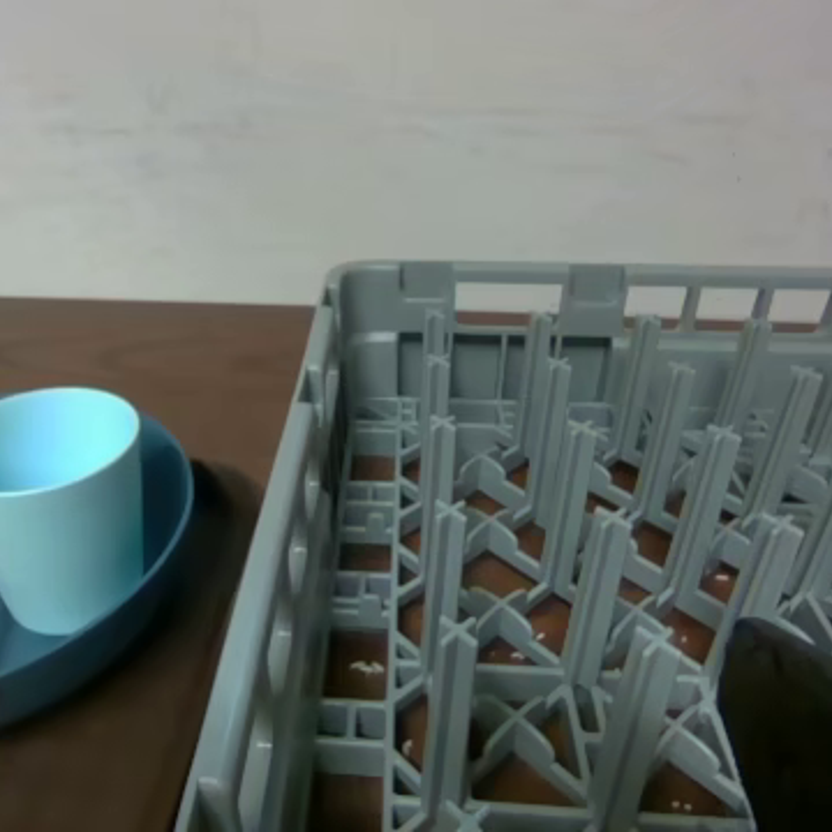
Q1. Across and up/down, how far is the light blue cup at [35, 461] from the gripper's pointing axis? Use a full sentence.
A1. The gripper should go 13.0 cm to the left and 7.9 cm down.

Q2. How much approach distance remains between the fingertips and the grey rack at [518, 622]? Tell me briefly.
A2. 16.4 cm.

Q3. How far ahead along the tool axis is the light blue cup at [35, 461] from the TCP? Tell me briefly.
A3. 20.6 cm.

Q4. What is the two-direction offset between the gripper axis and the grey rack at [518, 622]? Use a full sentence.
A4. It's 7.0 cm to the right and 12.7 cm down in the gripper's frame.

